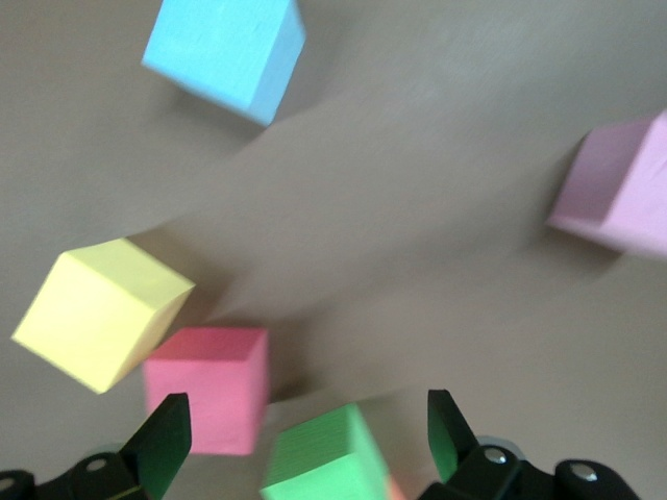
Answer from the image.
- Scanning the photo from top to bottom, do you reach the green block located at 327,457 after the pinkish-red block located at 219,365?
[1] yes
[2] no
- 1
- If the pinkish-red block located at 219,365 is tapped gently on its left side as the camera sees it, so it shifts a bit, are the green block located at 327,457 and the pinkish-red block located at 219,365 closer together or further apart afterwards?
[1] further apart
[2] closer together
- 2
- Trimming the image upward from its lower edge, which of the green block located at 327,457 or the pinkish-red block located at 219,365 is the last to be trimmed off?
[1] the pinkish-red block
[2] the green block
- 1
- If some code reports x(the green block located at 327,457) > x(the pinkish-red block located at 219,365) for this photo, which way across the image, left or right, does its x-axis run?
[1] right
[2] left
- 1
